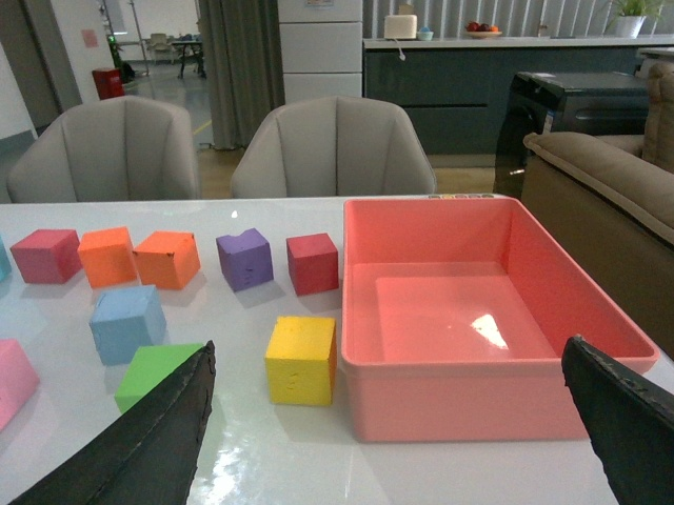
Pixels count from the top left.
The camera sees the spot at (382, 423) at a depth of 14.0 in.
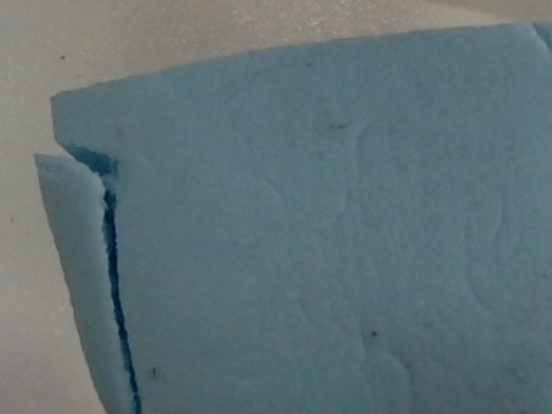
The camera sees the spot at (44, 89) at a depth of 8.0 in.
